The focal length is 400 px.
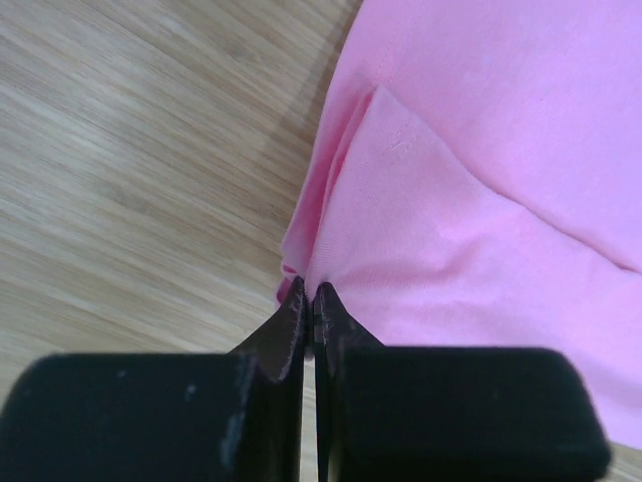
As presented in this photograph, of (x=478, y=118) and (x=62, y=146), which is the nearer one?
(x=62, y=146)

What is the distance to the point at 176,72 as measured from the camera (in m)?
0.138

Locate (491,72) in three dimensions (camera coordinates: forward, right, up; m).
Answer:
(0.155, 0.067, 0.068)

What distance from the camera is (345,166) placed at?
0.513 ft

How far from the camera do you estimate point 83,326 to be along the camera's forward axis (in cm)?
16.6

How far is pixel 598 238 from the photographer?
18.8 centimetres

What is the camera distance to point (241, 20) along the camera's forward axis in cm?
13.6

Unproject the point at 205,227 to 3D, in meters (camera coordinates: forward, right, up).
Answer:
(0.160, -0.047, 0.006)

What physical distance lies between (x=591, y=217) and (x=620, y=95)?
54 millimetres

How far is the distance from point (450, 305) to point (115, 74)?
0.543 feet

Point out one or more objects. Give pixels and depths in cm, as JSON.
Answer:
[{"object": "pink cloth", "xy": [482, 201], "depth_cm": 16.7}]

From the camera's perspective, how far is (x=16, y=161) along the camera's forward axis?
0.139 metres

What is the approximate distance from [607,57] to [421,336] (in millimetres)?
142

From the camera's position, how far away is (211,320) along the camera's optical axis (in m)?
0.175

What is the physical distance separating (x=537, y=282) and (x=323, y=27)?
0.148 meters

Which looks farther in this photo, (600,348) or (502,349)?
(600,348)

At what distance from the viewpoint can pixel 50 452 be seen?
2.9 cm

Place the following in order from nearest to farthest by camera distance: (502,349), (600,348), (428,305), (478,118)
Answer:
(502,349)
(478,118)
(428,305)
(600,348)
